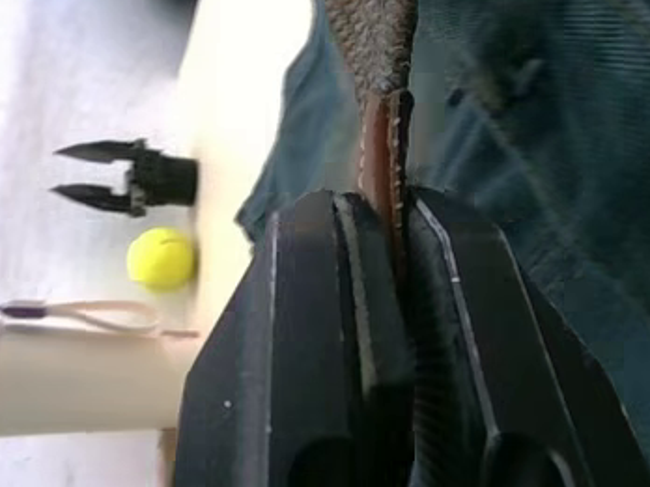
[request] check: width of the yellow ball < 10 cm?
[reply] yes
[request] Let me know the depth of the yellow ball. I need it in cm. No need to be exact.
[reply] 71 cm
